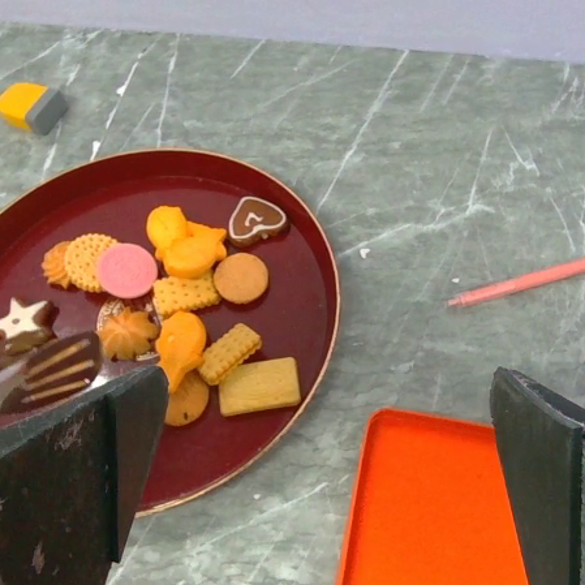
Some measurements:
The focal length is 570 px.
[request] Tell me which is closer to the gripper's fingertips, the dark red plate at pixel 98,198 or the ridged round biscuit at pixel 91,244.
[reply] The ridged round biscuit.
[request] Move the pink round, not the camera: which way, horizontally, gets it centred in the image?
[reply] Right.
